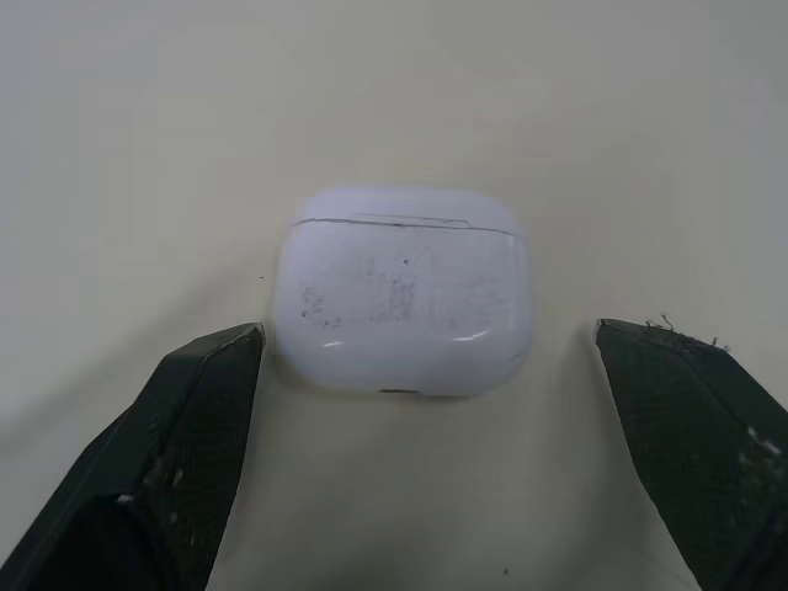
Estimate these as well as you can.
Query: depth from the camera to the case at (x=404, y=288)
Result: 89 mm
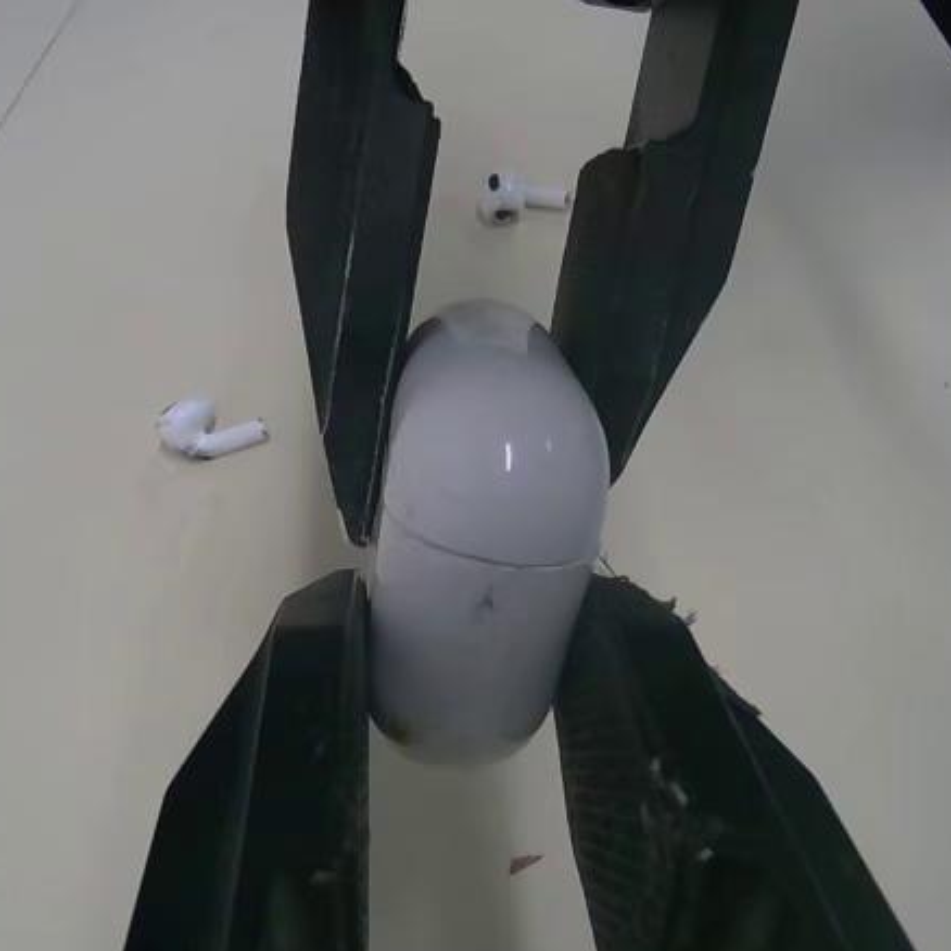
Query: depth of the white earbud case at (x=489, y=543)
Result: 74 mm
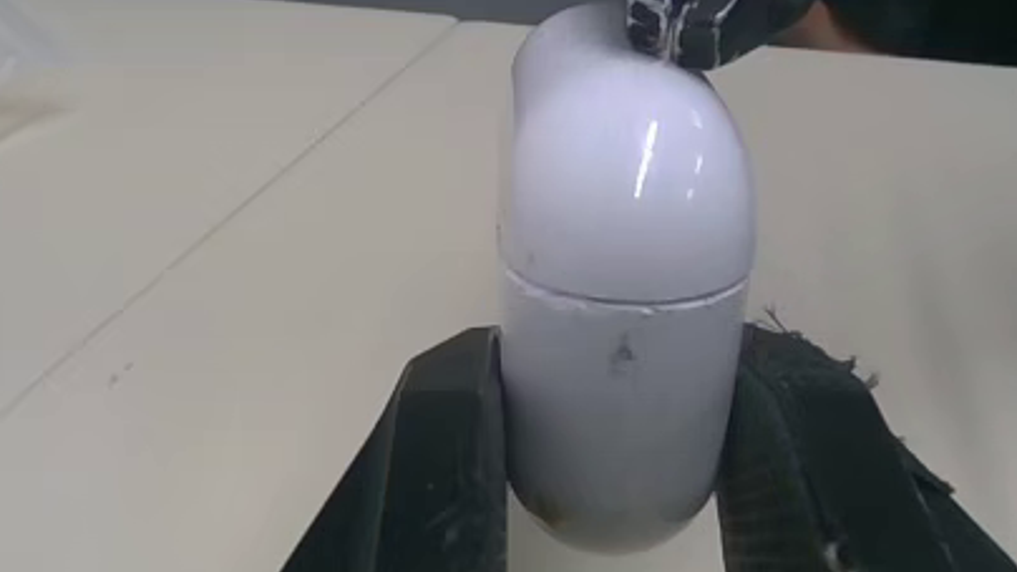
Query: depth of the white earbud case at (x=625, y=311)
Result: 72 mm
